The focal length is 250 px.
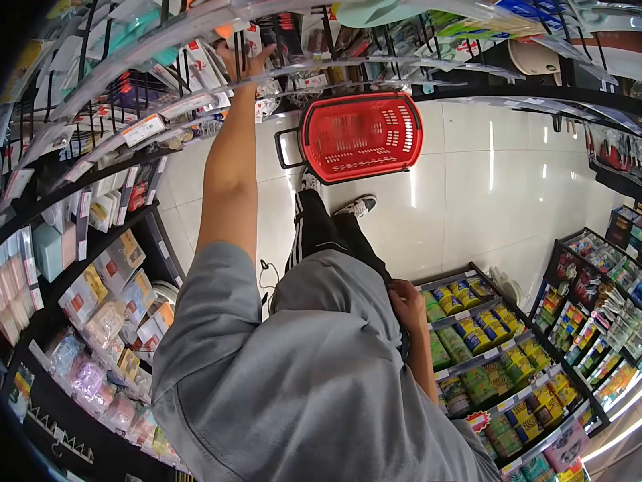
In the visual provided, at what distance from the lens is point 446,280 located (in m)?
1.489

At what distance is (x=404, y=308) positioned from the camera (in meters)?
0.497

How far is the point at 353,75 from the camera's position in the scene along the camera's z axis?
872 mm

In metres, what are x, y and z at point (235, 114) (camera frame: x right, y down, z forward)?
(-0.138, -0.195, 0.331)

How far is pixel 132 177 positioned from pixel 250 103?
0.723m

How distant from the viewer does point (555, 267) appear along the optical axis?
5.160 ft

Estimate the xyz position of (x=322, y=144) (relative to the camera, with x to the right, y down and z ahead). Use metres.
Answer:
(0.000, -0.463, 1.130)

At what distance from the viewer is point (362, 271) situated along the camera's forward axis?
51.0cm

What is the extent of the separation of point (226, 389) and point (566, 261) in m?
2.539

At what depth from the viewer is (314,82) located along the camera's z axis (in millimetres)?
826

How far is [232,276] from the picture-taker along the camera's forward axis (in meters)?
0.203

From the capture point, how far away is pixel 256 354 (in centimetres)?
16.2

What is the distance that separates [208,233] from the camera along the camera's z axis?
0.800 ft

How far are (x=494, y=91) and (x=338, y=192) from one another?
37.29 inches

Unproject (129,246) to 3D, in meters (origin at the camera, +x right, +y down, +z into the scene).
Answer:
(-0.941, 0.023, 0.932)

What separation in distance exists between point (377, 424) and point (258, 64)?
55.2cm
